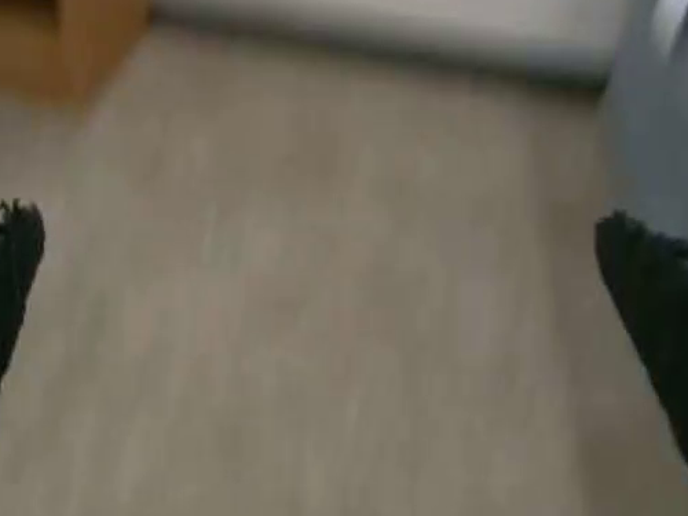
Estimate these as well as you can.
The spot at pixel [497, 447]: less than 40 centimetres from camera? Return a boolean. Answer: False
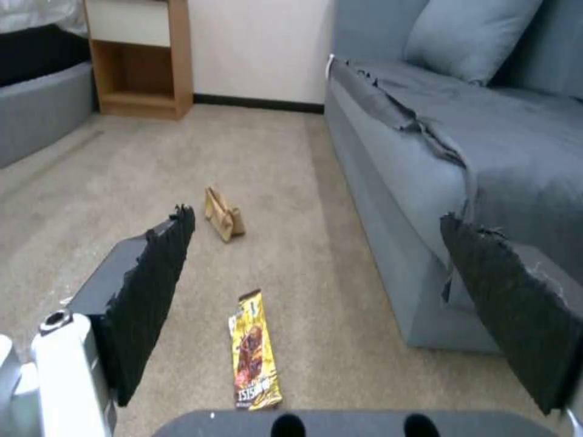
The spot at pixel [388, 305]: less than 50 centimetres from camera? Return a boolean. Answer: False
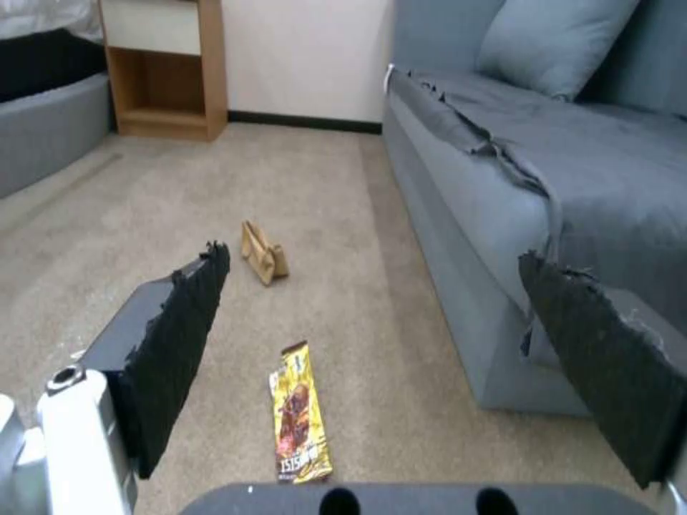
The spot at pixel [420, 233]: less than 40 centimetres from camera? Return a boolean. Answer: False
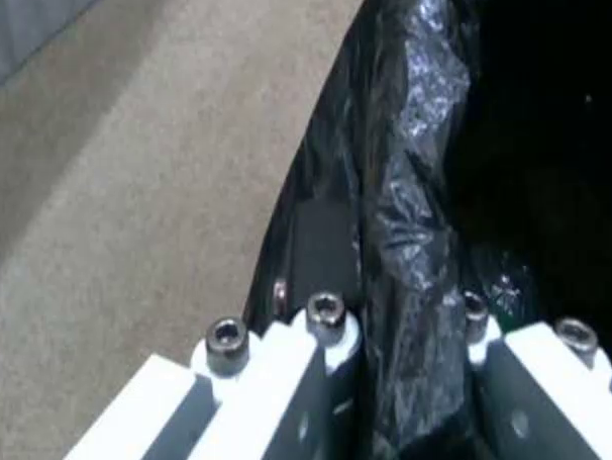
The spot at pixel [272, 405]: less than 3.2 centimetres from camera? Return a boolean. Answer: False
